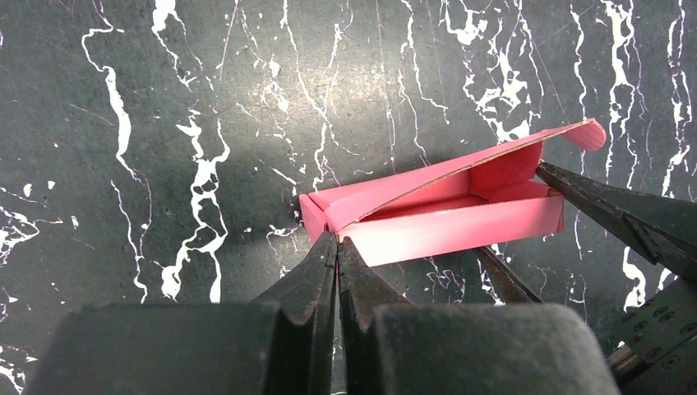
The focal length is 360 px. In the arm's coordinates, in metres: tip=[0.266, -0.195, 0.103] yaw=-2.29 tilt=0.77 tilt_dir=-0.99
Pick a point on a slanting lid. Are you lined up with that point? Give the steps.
Slanting lid: pixel (364, 201)
Where the gripper would land if lowered vertically: (312, 218)
Error right in the image ≈ 0.013 m
Error up in the image ≈ 0.018 m
Image right, in the arm's axes = (cos(yaw), sin(yaw)) = (cos(-2.29), sin(-2.29)) = (-0.659, -0.752)
Image up, in the arm's axes = (-sin(yaw), cos(yaw)) = (0.752, -0.659)
Move = error right × image right + error up × image up = 0.013 × (-0.659, -0.752) + 0.018 × (0.752, -0.659) = (0.005, -0.022) m
Target = tip + move = (0.266, -0.195) + (0.005, -0.022) = (0.271, -0.217) m
Length of the move = √(0.005² + (-0.022)²) = 0.023 m
Lined up (within 0.02 m)? 0.023 ≥ 0.02, so no
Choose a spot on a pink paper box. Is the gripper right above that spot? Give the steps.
Pink paper box: pixel (454, 195)
Where the gripper would land if lowered vertically: (312, 218)
Error right in the image ≈ 0.096 m
Error up in the image ≈ 0.009 m
Image right, in the arm's axes = (cos(yaw), sin(yaw)) = (cos(-2.29), sin(-2.29)) = (-0.659, -0.752)
Image up, in the arm's axes = (-sin(yaw), cos(yaw)) = (0.752, -0.659)
Move = error right × image right + error up × image up = 0.096 × (-0.659, -0.752) + 0.009 × (0.752, -0.659) = (-0.056, -0.078) m
Target = tip + move = (0.266, -0.195) + (-0.056, -0.078) = (0.210, -0.273) m
Length of the move = √((-0.056)² + (-0.078)²) = 0.096 m
Lined up (within 0.02 m)? 0.096 ≥ 0.02, so no
